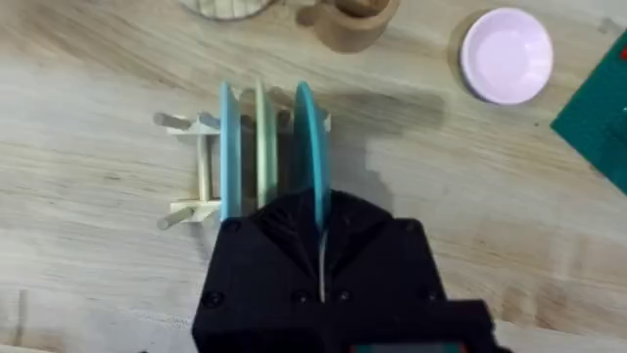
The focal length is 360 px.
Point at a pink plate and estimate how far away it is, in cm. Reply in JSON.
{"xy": [507, 47], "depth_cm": 30.4}
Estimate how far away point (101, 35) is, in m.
0.282
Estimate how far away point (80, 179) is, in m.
0.284
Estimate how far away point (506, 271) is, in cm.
31.9
